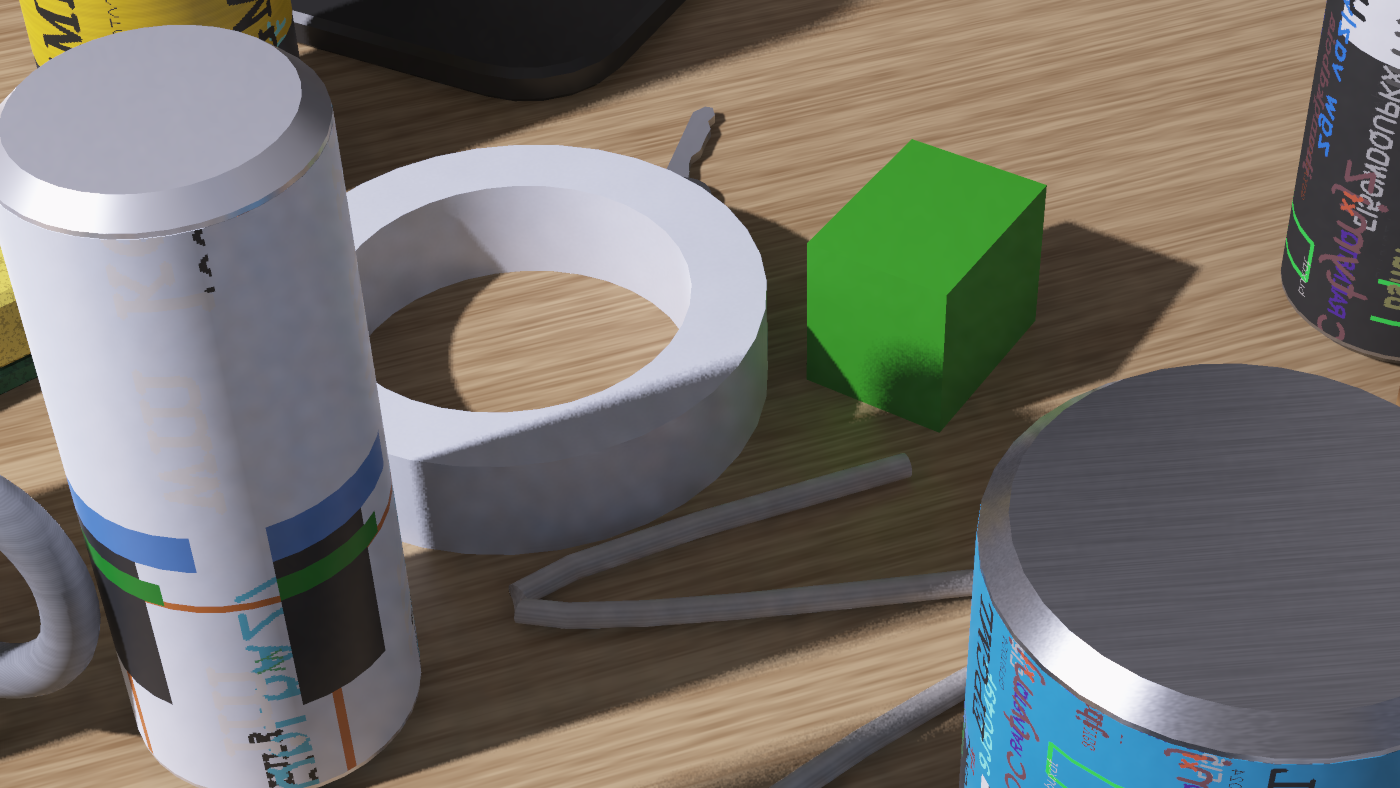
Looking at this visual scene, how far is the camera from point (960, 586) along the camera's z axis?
45.0 centimetres

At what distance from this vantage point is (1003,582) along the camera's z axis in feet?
1.01

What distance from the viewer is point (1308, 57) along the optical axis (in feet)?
1.94

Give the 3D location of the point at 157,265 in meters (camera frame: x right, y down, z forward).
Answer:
(-0.078, -0.019, 0.337)

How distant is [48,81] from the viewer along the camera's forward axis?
1.167 ft

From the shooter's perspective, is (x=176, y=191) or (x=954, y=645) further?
(x=954, y=645)

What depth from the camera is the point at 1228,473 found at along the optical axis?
1.043 ft

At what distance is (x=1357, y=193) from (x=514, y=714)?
0.660 ft

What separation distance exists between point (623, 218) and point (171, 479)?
0.17m

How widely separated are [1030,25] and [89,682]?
0.30 metres

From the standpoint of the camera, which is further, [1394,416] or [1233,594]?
[1394,416]

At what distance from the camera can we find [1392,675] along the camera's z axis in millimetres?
290

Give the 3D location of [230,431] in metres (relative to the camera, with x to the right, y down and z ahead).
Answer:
(-0.072, 0.006, 0.360)

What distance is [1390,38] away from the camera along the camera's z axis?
0.45 m

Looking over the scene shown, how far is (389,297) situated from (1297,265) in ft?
0.65

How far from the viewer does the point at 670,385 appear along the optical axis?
1.530 ft
